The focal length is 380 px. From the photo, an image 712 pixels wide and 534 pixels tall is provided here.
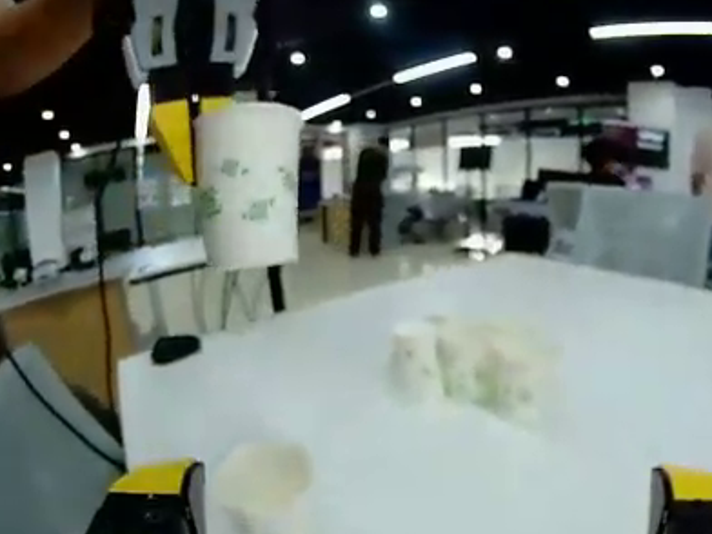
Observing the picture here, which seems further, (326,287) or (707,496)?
(326,287)

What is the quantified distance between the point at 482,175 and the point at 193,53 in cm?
533.4

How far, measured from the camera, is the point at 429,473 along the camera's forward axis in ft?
1.014

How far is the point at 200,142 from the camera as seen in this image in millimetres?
186

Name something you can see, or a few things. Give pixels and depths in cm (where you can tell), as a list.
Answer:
- held cup (247, 186): 18.6 cm
- grey chair (13, 476)
- single cup (267, 494): 20.2 cm

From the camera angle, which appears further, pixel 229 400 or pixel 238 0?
pixel 229 400

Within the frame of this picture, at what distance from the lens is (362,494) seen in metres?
0.291

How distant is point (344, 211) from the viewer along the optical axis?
5672mm

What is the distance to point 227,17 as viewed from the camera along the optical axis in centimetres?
18.3

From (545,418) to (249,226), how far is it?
1.187 ft

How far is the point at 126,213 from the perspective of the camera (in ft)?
16.891

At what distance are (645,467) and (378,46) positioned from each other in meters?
4.807

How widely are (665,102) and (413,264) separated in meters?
3.996

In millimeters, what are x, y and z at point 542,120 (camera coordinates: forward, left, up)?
(5068, -2719, 2298)

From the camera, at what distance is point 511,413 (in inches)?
14.74

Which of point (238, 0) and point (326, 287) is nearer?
point (238, 0)

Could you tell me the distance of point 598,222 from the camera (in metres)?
1.022

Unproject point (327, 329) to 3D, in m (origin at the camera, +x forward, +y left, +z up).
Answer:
(0.693, 0.052, -0.112)
